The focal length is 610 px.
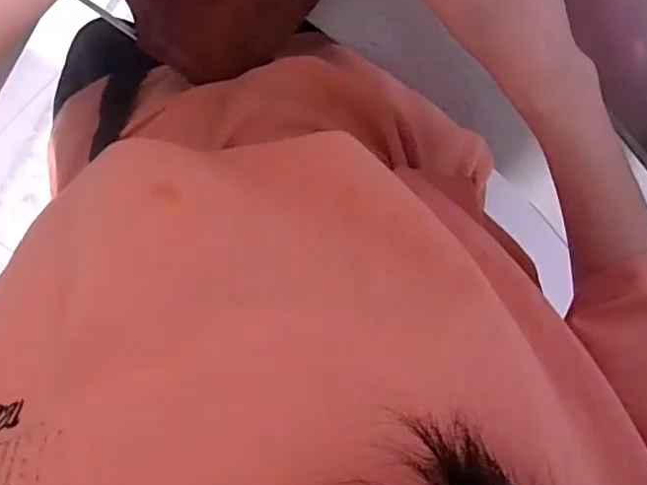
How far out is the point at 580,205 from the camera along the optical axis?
0.310 metres

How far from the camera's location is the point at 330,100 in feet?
1.230

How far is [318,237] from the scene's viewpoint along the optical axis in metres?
0.248

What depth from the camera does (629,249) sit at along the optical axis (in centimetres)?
31.4
